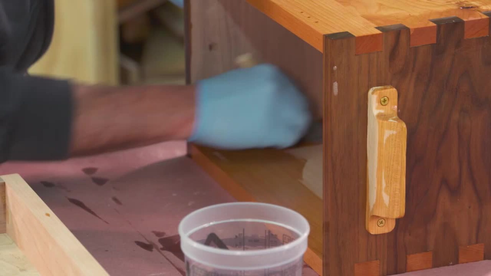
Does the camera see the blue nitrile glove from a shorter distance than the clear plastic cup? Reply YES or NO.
NO
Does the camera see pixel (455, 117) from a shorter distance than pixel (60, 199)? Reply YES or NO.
YES
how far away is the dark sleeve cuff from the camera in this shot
about 1140 mm
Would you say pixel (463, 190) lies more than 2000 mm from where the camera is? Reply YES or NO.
NO
